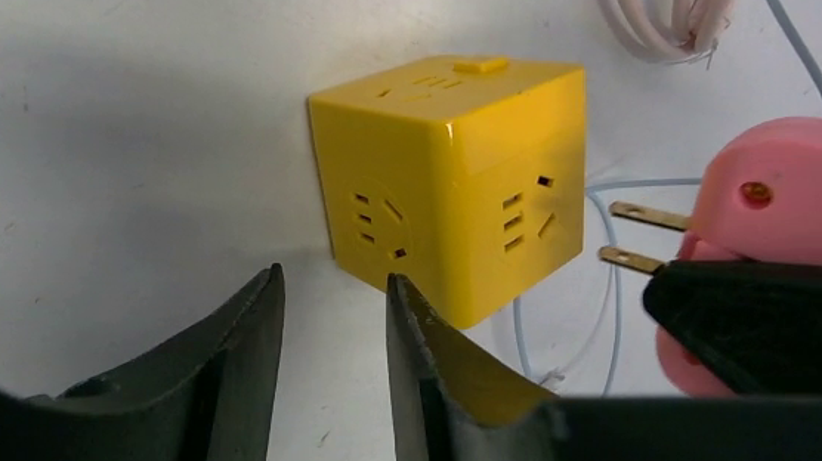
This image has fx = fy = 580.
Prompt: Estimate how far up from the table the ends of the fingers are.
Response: 1.5in

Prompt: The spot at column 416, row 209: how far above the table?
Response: 1.8in

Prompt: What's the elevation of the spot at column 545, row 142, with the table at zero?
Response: 2.3in

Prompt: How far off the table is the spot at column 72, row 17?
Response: 0.0in

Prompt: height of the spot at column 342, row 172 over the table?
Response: 0.6in

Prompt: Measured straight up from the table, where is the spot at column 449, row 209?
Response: 2.2in

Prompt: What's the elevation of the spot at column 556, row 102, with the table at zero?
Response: 2.3in

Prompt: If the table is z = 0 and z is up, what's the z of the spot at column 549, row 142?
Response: 2.3in

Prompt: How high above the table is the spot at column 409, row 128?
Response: 1.9in

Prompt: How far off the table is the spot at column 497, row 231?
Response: 2.3in

